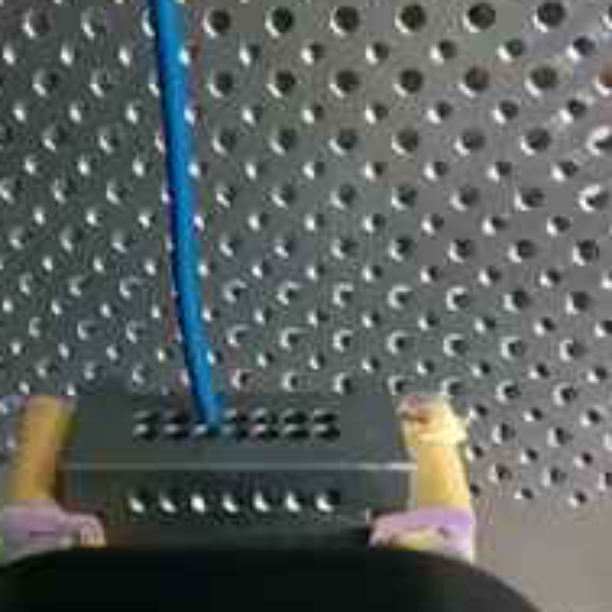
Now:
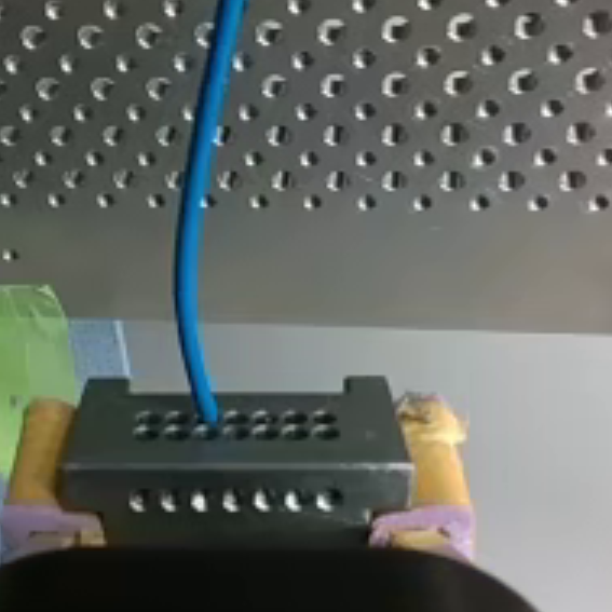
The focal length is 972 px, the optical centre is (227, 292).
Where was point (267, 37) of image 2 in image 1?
[290, 341]
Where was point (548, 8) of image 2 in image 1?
[530, 335]
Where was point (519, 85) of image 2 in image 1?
[506, 394]
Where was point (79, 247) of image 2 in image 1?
hidden
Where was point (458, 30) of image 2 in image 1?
[453, 347]
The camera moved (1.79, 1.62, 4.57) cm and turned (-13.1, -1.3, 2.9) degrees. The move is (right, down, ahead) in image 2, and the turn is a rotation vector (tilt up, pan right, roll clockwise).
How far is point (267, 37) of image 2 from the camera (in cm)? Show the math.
Match in image 1: (290, 341)
Lens distortion: small
Without the rotation = (290, 341) rotated by (13.1, 1.3, -2.9) degrees = (310, 113)
Shift in y = 113 - 37 = 76 px
Pixels from centre = 113 - 292 = -179 px
Depth = (focal length · move down - pixels from centre · move ahead) / shift = (972 · 1.62 - (-179) · 4.57) / 76 = (1574.64 - (-818.03)) / 76 = 2392.67 / 76 = 31.5 cm
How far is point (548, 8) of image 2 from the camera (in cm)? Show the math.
Match in image 1: (530, 335)
Lens distortion: small
Without the rotation = (530, 335) rotated by (13.1, 1.3, -2.9) degrees = (556, 94)
Shift in y = 94 - 8 = 86 px
Pixels from centre = 94 - 292 = -198 px
Depth = (focal length · move down - pixels from centre · move ahead) / shift = (972 · 1.62 - (-198) · 4.57) / 86 = (1574.64 - (-904.86)) / 86 = 2479.5 / 86 = 28.8 cm
